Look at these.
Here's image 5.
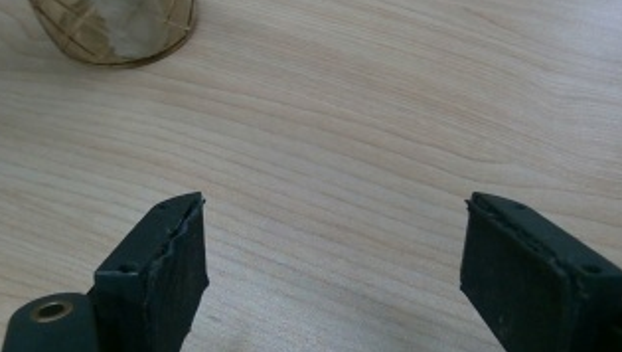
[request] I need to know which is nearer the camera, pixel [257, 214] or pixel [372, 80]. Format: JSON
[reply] {"result": "pixel [257, 214]"}
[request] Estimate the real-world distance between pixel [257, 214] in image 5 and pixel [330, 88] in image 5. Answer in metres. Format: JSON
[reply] {"result_m": 0.070}
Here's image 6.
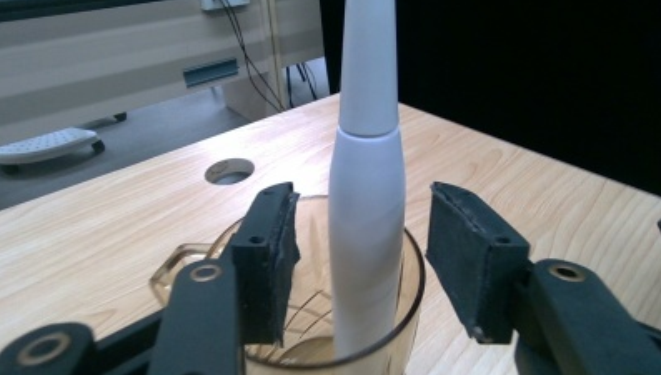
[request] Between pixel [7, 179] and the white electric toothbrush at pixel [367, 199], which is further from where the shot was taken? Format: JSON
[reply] {"result": "pixel [7, 179]"}
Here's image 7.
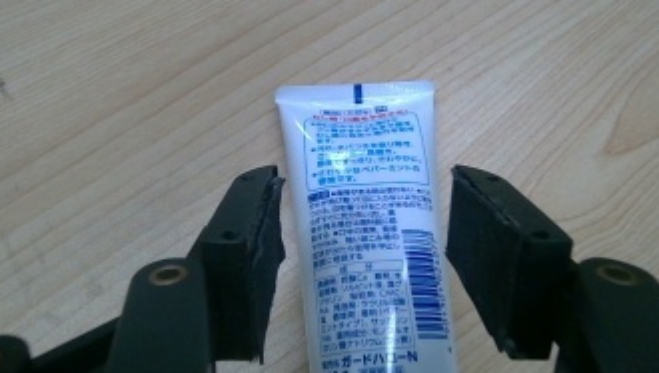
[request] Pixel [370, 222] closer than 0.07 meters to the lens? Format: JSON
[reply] {"result": false}
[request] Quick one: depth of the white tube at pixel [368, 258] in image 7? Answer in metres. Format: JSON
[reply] {"result_m": 0.132}
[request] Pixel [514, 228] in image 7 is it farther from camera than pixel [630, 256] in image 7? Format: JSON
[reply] {"result": false}
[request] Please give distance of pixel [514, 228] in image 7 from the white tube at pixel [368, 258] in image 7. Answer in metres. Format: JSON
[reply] {"result_m": 0.062}
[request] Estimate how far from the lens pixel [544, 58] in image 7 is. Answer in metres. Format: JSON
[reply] {"result_m": 0.183}
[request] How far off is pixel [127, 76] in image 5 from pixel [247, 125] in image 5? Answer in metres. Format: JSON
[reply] {"result_m": 0.063}
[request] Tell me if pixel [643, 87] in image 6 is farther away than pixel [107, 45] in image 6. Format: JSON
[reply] {"result": false}
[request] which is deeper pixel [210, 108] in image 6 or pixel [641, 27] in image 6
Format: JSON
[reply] {"result": "pixel [210, 108] in image 6"}
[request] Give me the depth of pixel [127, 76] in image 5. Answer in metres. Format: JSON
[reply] {"result_m": 0.191}
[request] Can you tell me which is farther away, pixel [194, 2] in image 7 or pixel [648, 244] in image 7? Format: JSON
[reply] {"result": "pixel [194, 2] in image 7"}
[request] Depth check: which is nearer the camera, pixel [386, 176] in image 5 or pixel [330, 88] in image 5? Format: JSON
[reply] {"result": "pixel [386, 176] in image 5"}
